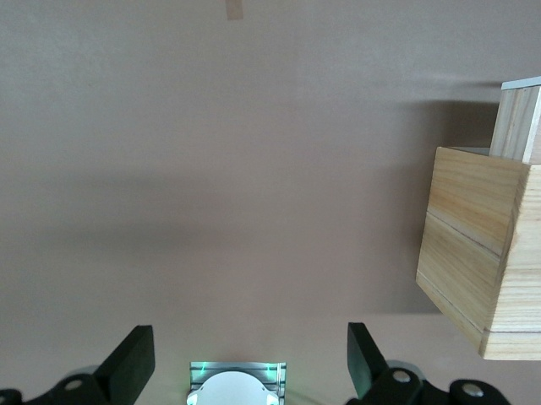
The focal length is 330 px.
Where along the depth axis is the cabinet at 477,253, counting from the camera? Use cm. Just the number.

43.6

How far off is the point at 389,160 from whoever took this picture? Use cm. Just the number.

55.4

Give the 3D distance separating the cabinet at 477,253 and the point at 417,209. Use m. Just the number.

0.156

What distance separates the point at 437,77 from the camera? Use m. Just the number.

0.517

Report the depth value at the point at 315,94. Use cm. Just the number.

52.0

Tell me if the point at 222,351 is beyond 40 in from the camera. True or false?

False.

